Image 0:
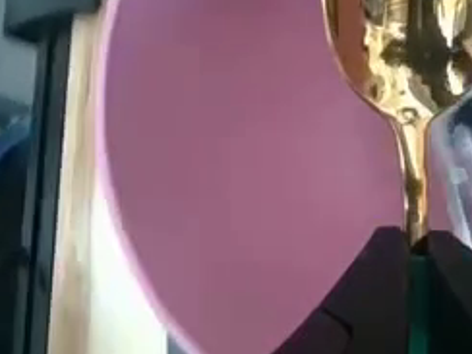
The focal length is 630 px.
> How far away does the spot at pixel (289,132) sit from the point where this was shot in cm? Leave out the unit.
17.8
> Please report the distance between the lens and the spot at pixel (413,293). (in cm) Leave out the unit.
8.3
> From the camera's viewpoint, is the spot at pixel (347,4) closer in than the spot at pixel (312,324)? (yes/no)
No
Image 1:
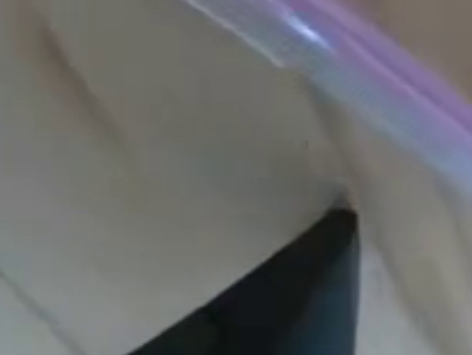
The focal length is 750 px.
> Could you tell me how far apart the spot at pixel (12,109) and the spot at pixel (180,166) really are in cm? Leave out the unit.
1.9
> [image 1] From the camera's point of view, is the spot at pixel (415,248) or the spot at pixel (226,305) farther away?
spot at pixel (415,248)
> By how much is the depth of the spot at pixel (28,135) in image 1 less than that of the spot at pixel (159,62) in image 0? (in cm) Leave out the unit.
7.7
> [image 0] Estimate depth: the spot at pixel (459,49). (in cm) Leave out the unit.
9.4
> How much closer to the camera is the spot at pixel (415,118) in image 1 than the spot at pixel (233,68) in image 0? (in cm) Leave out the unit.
8.1
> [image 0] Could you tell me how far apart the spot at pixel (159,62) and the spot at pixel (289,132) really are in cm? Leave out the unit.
4.0
